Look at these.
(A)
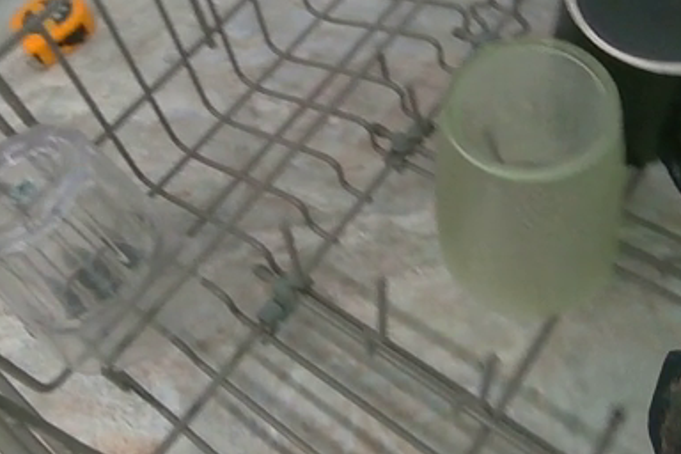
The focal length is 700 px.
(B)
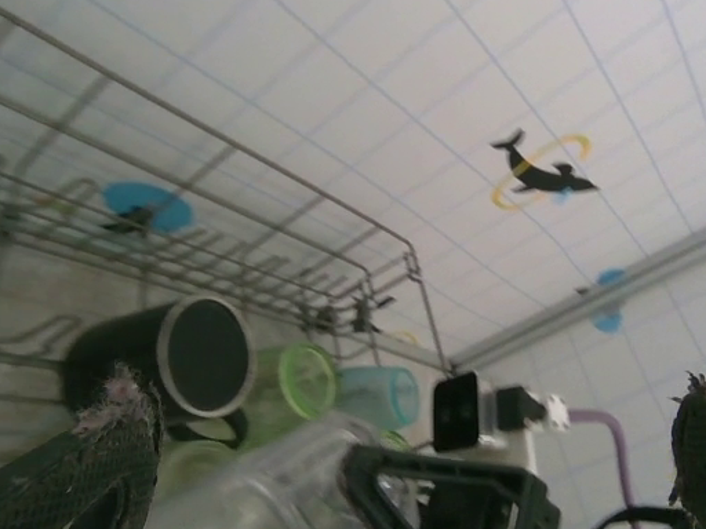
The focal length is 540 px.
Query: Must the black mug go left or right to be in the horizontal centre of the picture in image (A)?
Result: left
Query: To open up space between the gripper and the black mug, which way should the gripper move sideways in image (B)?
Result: right
